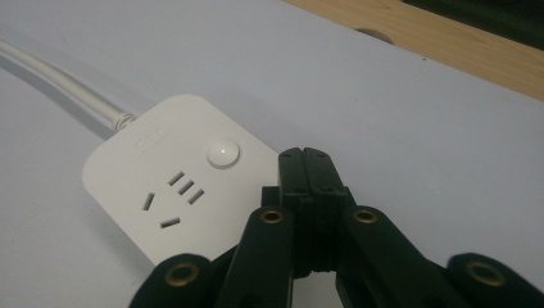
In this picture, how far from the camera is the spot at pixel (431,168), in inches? approx. 6.6 inches
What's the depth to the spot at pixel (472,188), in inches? approx. 6.4 inches
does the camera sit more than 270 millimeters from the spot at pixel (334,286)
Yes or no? no
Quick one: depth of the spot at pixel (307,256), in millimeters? approx. 78 millimeters
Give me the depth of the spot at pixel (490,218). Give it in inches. approx. 6.0 inches
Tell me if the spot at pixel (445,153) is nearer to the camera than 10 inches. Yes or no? yes
